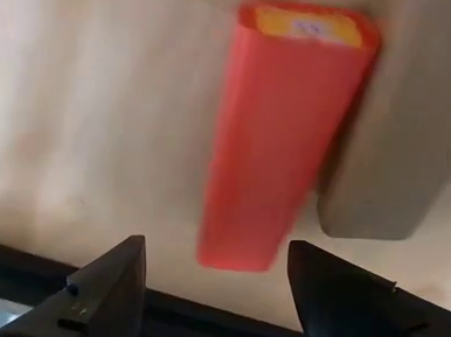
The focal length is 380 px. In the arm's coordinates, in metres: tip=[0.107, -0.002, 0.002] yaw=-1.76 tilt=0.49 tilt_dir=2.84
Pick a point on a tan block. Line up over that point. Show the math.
Tan block: pixel (418, 121)
Where the gripper would land: (222, 261)
Offset right in the image ~ 0.036 m
Offset up in the image ~ 0.049 m
Image right, in the arm's axes = (cos(yaw), sin(yaw)) = (cos(-1.76), sin(-1.76)) = (-0.188, -0.982)
Image up, in the arm's axes = (-sin(yaw), cos(yaw)) = (0.982, -0.188)
Move = offset right * image right + offset up * image up = 0.036 * (-0.188, -0.982) + 0.049 * (0.982, -0.188) = (0.041, -0.045) m
Goal = tip + move = (0.107, -0.002) + (0.041, -0.045) = (0.148, -0.047) m
Distance to move = sqrt(0.041**2 + (-0.045)**2) = 0.061 m
Already lined up (within 0.02 m)? 0.061 >= 0.02, so no
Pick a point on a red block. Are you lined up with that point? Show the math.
Red block: pixel (285, 134)
Where the gripper would land: (222, 261)
Offset right in the image ~ 0.010 m
Offset up in the image ~ 0.047 m
Image right, in the arm's axes = (cos(yaw), sin(yaw)) = (cos(-1.76), sin(-1.76)) = (-0.188, -0.982)
Image up, in the arm's axes = (-sin(yaw), cos(yaw)) = (0.982, -0.188)
Move = offset right * image right + offset up * image up = 0.010 * (-0.188, -0.982) + 0.047 * (0.982, -0.188) = (0.044, -0.019) m
Goal = tip + move = (0.107, -0.002) + (0.044, -0.019) = (0.151, -0.021) m
Distance to move = sqrt(0.044**2 + (-0.019)**2) = 0.048 m
Lined up (within 0.02 m)? 0.048 >= 0.02, so no
